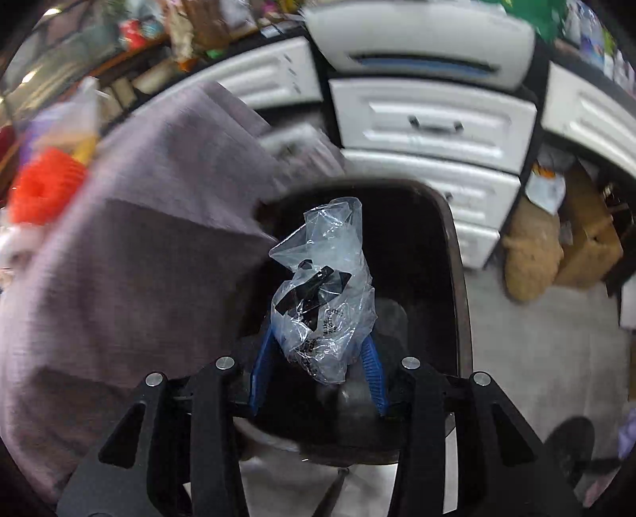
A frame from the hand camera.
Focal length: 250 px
Which of the two, the point at (263, 247) or the point at (353, 95), is further from the camera?
the point at (353, 95)
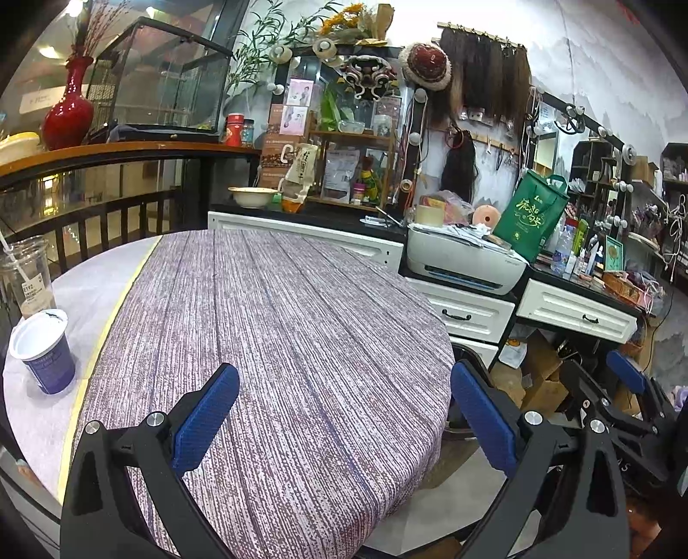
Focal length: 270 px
Which of the two, the point at (145, 322) or the point at (387, 88), is further from the camera?
the point at (387, 88)
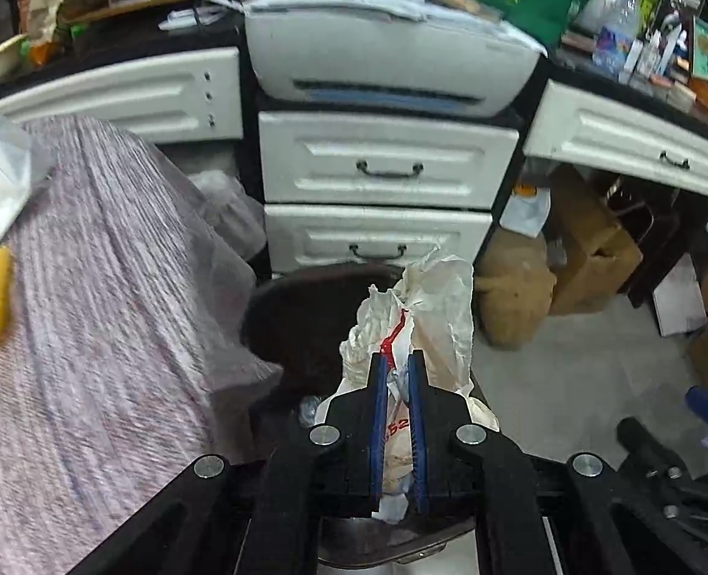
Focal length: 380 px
Which of the two, the point at (571, 203) or the point at (228, 182), is further from the camera?
the point at (571, 203)
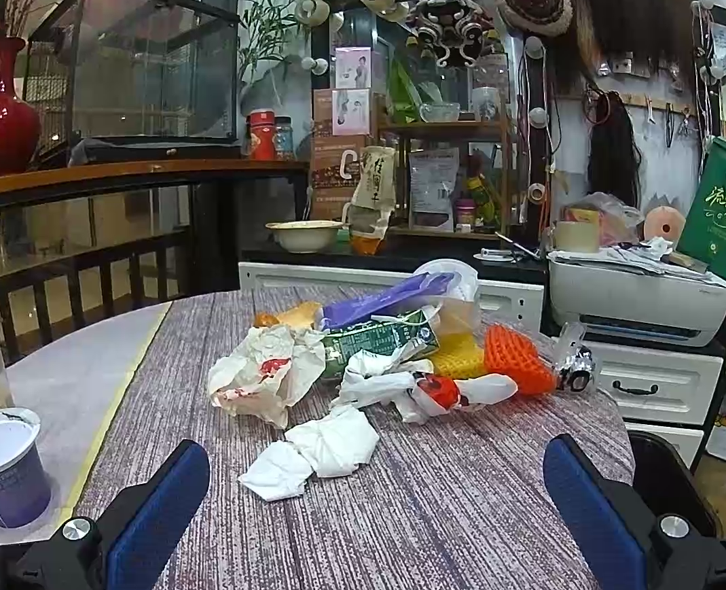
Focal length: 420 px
Which of the two, the point at (340, 342) or the point at (101, 234), is further from the camera?
the point at (101, 234)
